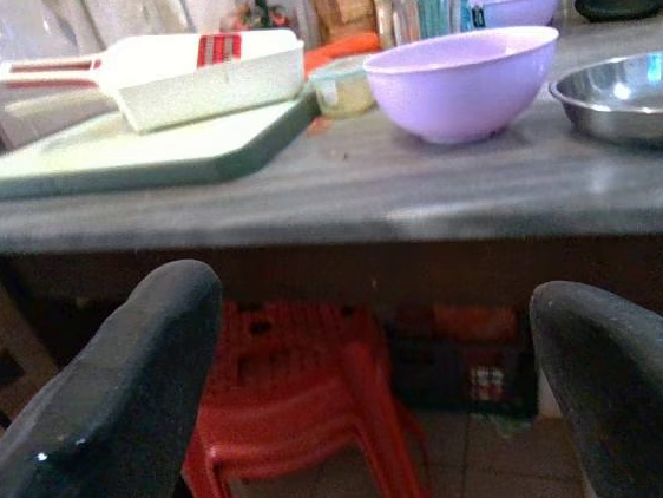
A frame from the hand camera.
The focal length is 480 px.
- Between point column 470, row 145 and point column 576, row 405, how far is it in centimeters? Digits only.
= 28.9
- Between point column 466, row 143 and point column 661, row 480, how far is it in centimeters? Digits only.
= 31.2
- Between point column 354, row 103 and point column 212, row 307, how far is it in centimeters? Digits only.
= 42.4
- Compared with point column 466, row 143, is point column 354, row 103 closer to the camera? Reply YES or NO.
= NO
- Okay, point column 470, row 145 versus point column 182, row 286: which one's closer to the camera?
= point column 182, row 286
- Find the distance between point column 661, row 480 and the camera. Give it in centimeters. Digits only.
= 6.1
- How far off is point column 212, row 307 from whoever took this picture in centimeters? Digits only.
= 9.4
